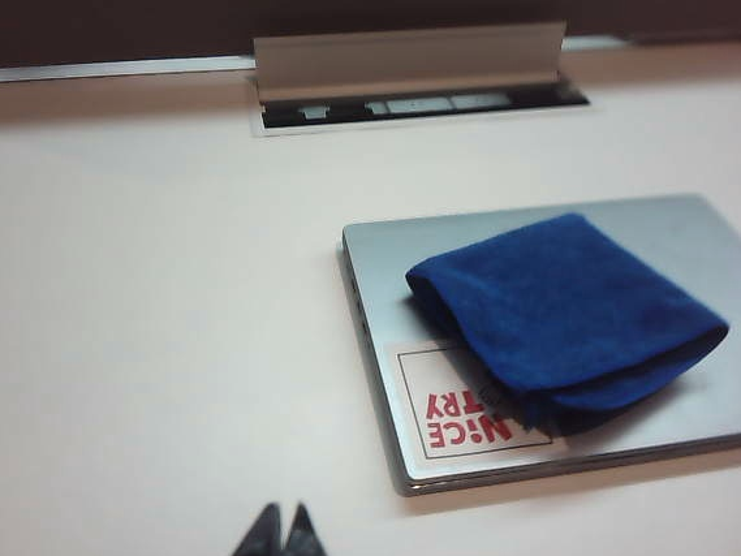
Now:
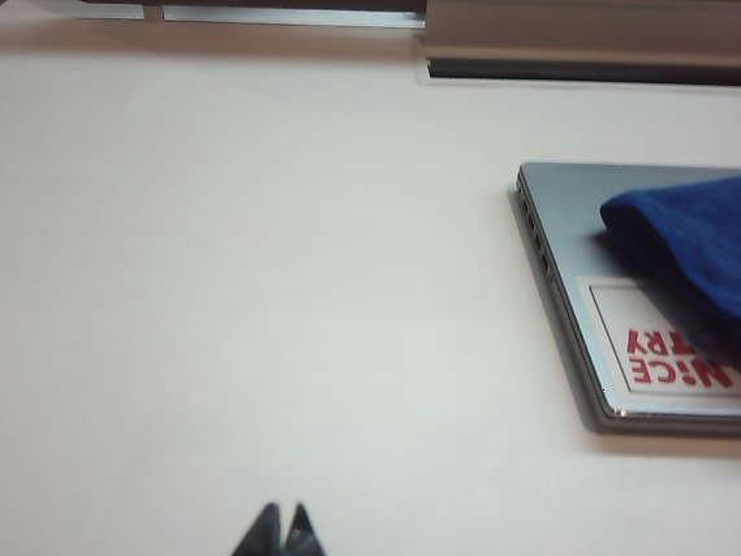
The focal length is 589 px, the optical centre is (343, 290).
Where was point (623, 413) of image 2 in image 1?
[420, 480]
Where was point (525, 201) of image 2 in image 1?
[349, 264]
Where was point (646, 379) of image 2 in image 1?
[441, 443]
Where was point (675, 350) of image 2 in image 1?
[466, 410]
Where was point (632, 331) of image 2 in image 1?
[431, 395]
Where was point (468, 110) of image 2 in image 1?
[300, 162]
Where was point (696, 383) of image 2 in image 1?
[481, 440]
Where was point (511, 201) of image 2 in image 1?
[338, 261]
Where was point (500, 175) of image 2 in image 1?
[329, 232]
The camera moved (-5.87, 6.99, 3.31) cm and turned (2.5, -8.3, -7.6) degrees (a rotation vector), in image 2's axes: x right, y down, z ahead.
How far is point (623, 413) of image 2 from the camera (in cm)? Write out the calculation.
Match in image 1: (420, 480)
Lens distortion: small
Without the rotation = (420, 480) rotated by (-2.5, 8.3, 7.6) degrees = (482, 529)
Disparity in x = 482 - 623 = -141 px
Pixels from centre = 482 - 343 = 139 px
Depth = (focal length · move right - pixels from centre · move ahead) / disparity = (589 · (-5.87) - 139 · 3.31) / (-141) = (-3457.43 - 460.09) / (-141) = -3917.52 / (-141) = 27.8 cm
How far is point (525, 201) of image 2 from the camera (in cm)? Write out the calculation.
Match in image 1: (349, 264)
Lens distortion: small
Without the rotation = (349, 264) rotated by (-2.5, 8.3, 7.6) degrees = (437, 296)
Disparity in y = 296 - 201 = 95 px
Pixels from centre = 296 - 290 = 6 px
Depth = (focal length · move down - pixels from centre · move ahead) / disparity = (589 · 6.99 - 6 · 3.31) / 95 = (4117.11 - 19.86) / 95 = 4097.25 / 95 = 43.1 cm
